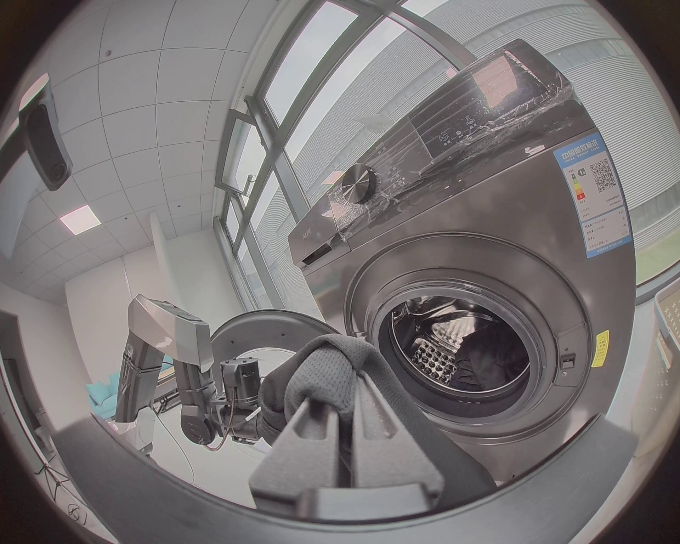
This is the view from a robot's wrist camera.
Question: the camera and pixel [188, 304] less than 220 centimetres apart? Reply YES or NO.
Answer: NO

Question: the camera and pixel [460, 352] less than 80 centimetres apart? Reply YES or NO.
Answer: YES

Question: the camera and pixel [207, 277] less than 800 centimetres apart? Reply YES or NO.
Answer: YES

